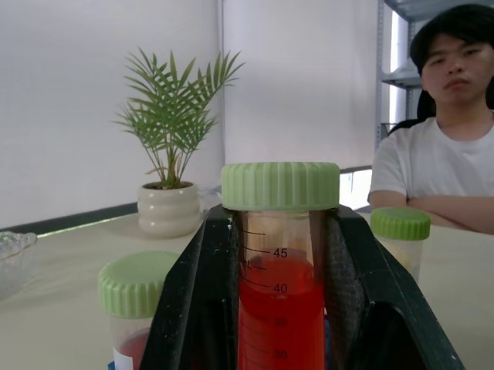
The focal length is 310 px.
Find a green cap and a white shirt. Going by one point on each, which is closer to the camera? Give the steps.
Green cap: at (270, 185), depth ~ 7.4 cm
White shirt: at (419, 163), depth ~ 82.8 cm
Comparison: 7.4 < 82.8
Closer to the camera: green cap
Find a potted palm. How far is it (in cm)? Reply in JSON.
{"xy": [168, 117], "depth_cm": 44.9}
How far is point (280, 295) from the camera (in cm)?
8.3
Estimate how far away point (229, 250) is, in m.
0.07
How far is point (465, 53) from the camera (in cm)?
74.9
